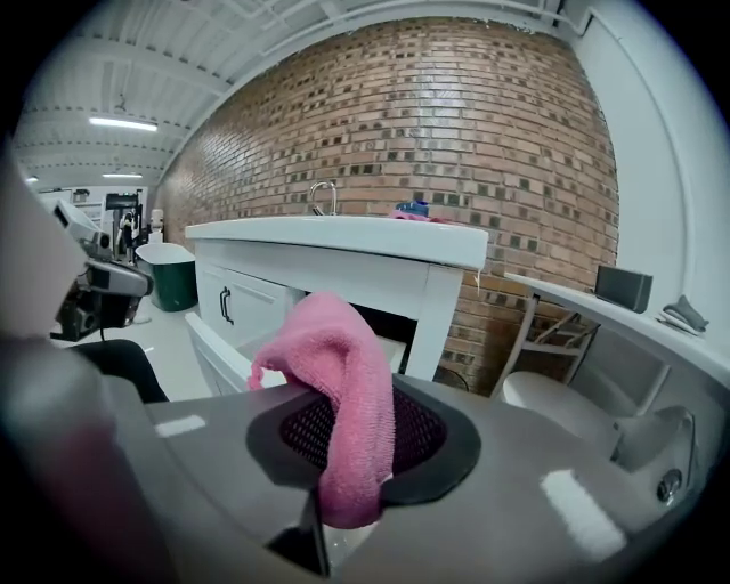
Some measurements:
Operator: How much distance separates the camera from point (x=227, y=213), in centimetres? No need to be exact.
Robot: 116
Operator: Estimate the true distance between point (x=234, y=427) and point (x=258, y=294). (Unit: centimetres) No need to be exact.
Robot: 46
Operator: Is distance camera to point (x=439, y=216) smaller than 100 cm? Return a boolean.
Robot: true
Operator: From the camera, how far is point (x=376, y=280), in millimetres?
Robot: 285
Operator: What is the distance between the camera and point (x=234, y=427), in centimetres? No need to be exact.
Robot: 4
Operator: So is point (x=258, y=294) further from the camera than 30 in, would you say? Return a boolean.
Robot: false
